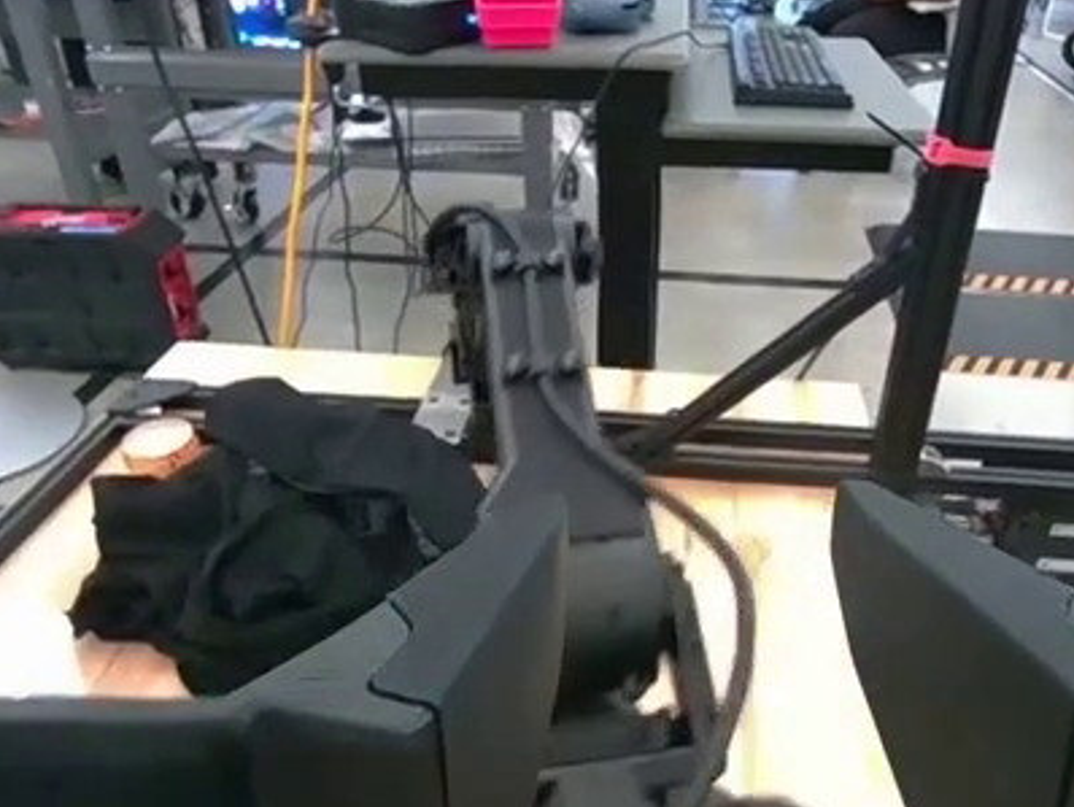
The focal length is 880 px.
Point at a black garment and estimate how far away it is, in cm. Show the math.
Position in the image: (260, 546)
Endpoints: (102, 638), (405, 421)
Size in pixels = sqrt((405 - 102)^2 + (638 - 421)^2) = 373 px
True size: about 25.7 cm
Distance = focal length * true size / size in pixels = 880 * 25.7 / 373 = 60.6 cm
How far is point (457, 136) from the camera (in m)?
2.378
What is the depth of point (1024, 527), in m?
0.798
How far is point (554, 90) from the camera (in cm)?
106.1
